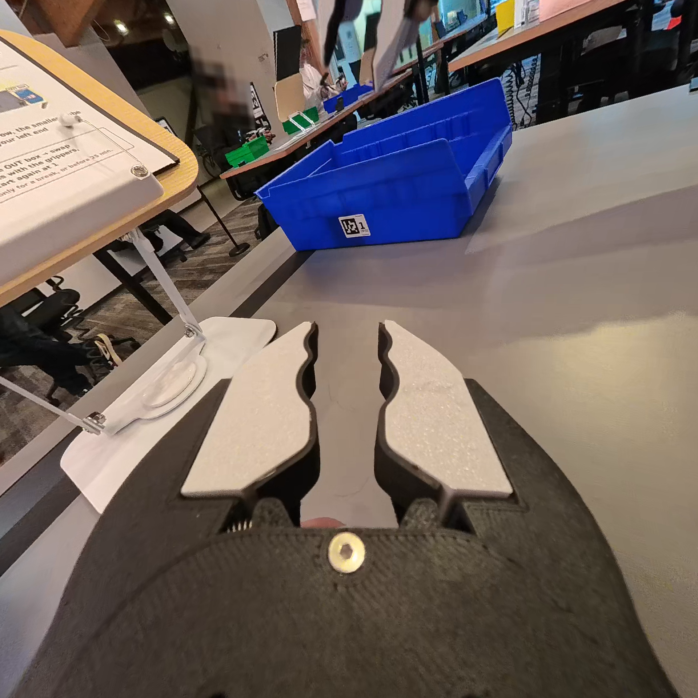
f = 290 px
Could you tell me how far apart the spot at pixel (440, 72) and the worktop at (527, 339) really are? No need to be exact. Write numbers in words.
Six hundred thirty centimetres

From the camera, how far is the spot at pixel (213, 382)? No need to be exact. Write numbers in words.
Thirty centimetres

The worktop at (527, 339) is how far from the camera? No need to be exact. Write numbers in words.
Twenty-one centimetres

